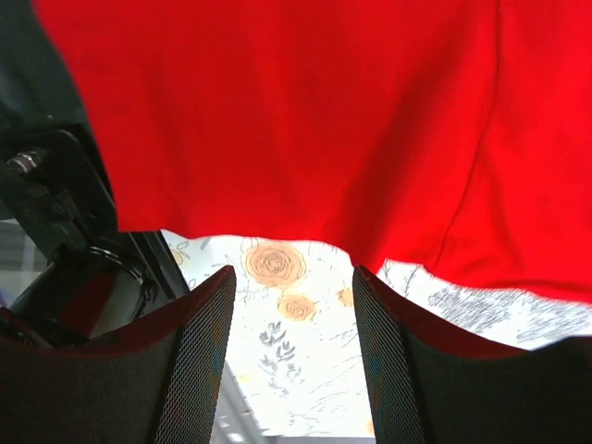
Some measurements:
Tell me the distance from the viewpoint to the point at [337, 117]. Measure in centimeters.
I'd say 16.3 centimeters.
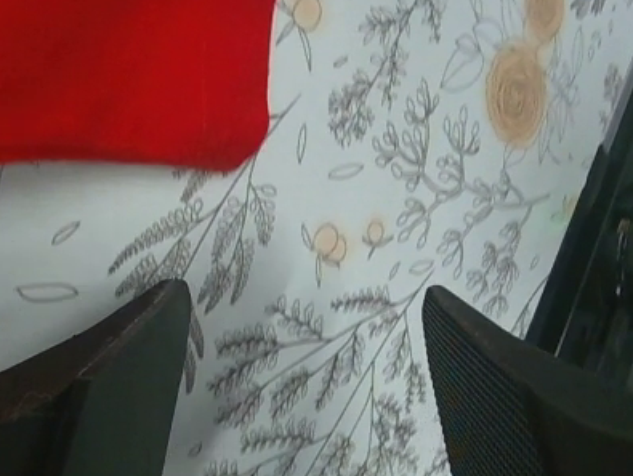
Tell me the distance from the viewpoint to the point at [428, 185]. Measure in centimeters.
I'd say 21.5 centimeters.
